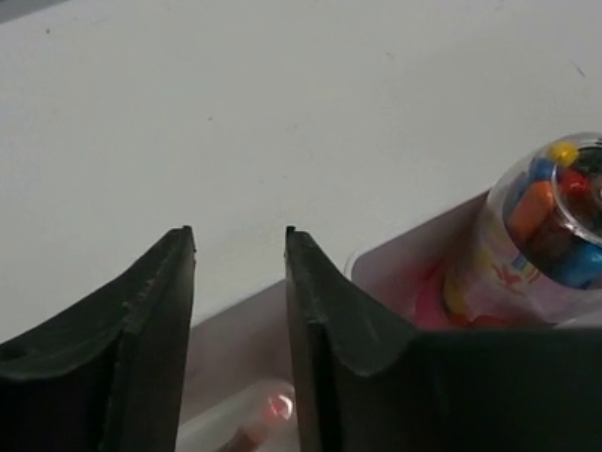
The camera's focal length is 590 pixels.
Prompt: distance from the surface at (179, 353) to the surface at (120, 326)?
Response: ~3.6 centimetres

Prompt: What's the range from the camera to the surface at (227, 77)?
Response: Estimated at 38.1 centimetres.

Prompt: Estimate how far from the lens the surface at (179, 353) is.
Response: Maybe 12.0 centimetres.

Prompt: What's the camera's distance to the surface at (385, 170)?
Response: Depth: 36.2 centimetres.

